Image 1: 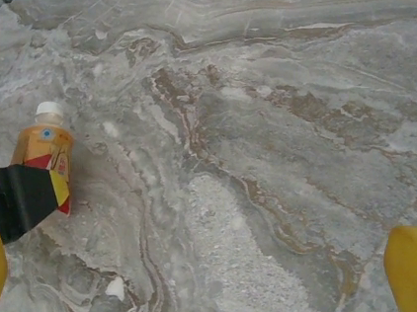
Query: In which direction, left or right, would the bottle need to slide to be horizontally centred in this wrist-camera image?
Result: Right
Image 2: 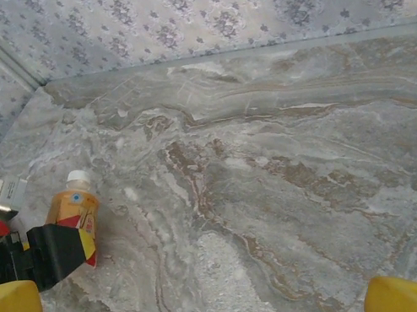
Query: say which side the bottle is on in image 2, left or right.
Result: Left
